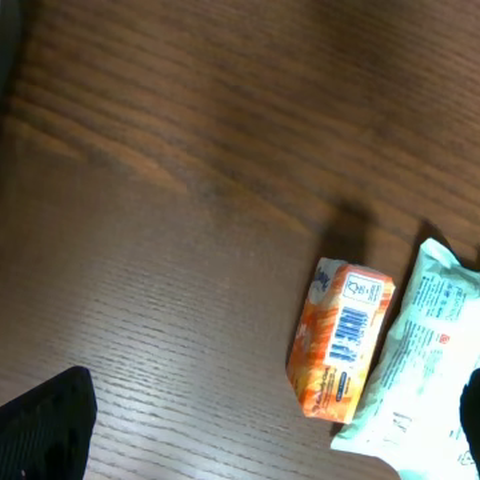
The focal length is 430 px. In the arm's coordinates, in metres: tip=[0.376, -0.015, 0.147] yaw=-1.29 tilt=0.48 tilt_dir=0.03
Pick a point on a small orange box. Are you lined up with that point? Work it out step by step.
Small orange box: pixel (350, 292)
Spot straight below the gripper: (239, 299)
Offset right in the image ≈ 0.050 m
Offset up in the image ≈ 0.010 m
Image right, in the arm's axes = (cos(yaw), sin(yaw)) = (cos(-1.29), sin(-1.29)) = (0.277, -0.961)
Image up, in the arm's axes = (-sin(yaw), cos(yaw)) = (0.961, 0.277)
Move = offset right × image right + offset up × image up = 0.050 × (0.277, -0.961) + 0.010 × (0.961, 0.277) = (0.023, -0.045) m
New position = tip + move = (0.376, -0.015) + (0.023, -0.045) = (0.399, -0.060) m
Distance to move = √(0.023² + (-0.045)²) = 0.051 m
Lined up (within 0.02 m)? 0.051 ≥ 0.02, so no
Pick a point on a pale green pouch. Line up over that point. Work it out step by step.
Pale green pouch: pixel (468, 324)
Spot straight below the gripper: (239, 299)
Offset right in the image ≈ 0.123 m
Offset up in the image ≈ -0.010 m
Image right, in the arm's axes = (cos(yaw), sin(yaw)) = (cos(-1.29), sin(-1.29)) = (0.277, -0.961)
Image up, in the arm's axes = (-sin(yaw), cos(yaw)) = (0.961, 0.277)
Move = offset right × image right + offset up × image up = 0.123 × (0.277, -0.961) + (-0.010) × (0.961, 0.277) = (0.024, -0.121) m
New position = tip + move = (0.376, -0.015) + (0.024, -0.121) = (0.400, -0.136) m
Distance to move = √(0.024² + (-0.121)²) = 0.123 m
Lined up already (within 0.02 m)? 0.123 ≥ 0.02, so no
